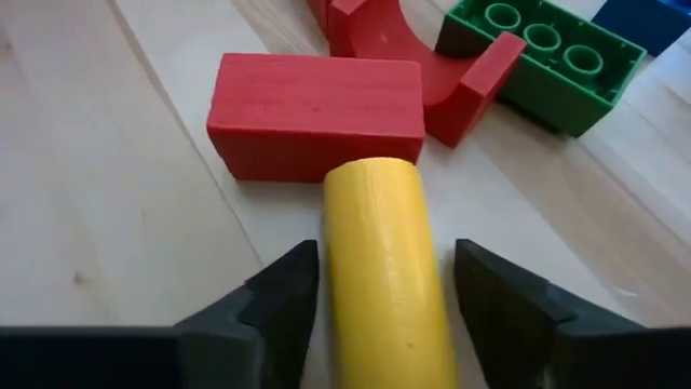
Point to the yellow cylinder block. If something is missing from the image, reply N/A.

(384,269)

How far off is the point at (334,247) from whoever took this picture?

Its depth is about 9 centimetres.

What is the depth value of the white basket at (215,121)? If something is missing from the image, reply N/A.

N/A

